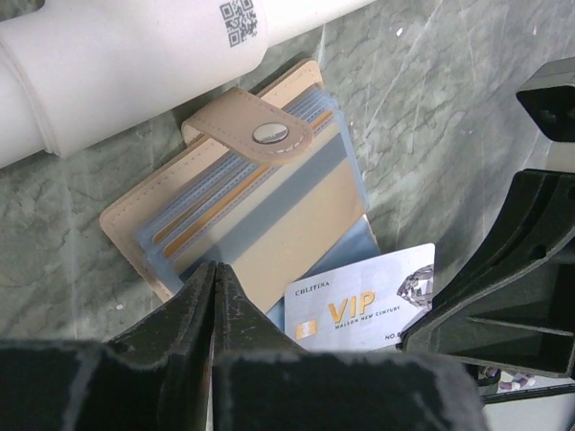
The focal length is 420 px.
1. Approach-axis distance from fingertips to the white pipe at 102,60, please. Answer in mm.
Close to 8 mm.
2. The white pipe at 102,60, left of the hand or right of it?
It's left for the white pipe at 102,60.
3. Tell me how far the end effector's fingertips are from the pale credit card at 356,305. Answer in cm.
The gap is 8.9 cm.
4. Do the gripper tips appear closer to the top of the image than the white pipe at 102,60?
No.
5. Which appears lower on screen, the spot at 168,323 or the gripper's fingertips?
In the camera image, the spot at 168,323 appears lower than the gripper's fingertips.
